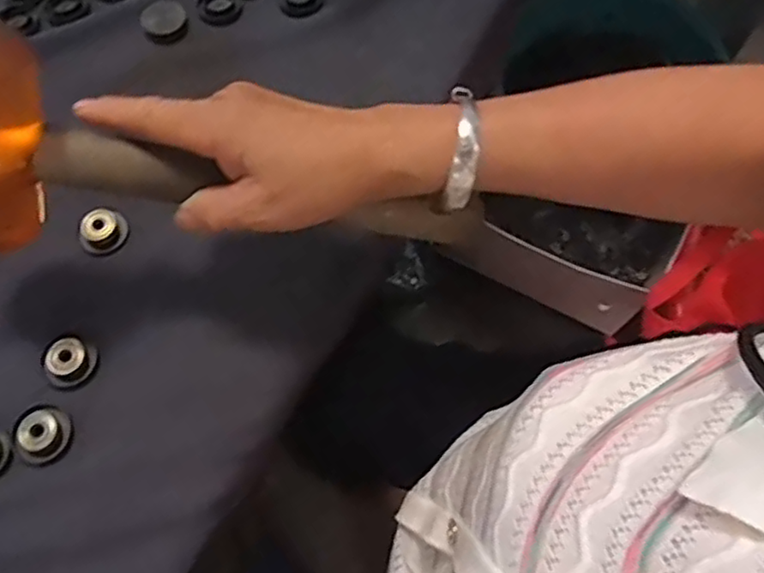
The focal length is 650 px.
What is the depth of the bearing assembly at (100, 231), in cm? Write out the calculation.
Opposite edges: (78, 231), (129, 231)
Real span ≈ 3.3 cm
Span in pixels = 129 - 78 = 51 px
Distance from the camera = focal length · real span / span in pixels = 650 · 3.3 / 51 = 42.1 cm
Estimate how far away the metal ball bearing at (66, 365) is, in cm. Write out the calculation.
Opposite edges: (41, 362), (97, 362)
Real span ≈ 3.3 cm
Span in pixels = 97 - 41 = 56 px
Distance from the camera = focal length · real span / span in pixels = 650 · 3.3 / 56 = 38.3 cm
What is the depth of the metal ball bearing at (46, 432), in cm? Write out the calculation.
Opposite edges: (13, 435), (72, 435)
Real span ≈ 3.3 cm
Span in pixels = 72 - 13 = 59 px
Distance from the camera = focal length · real span / span in pixels = 650 · 3.3 / 59 = 36.4 cm
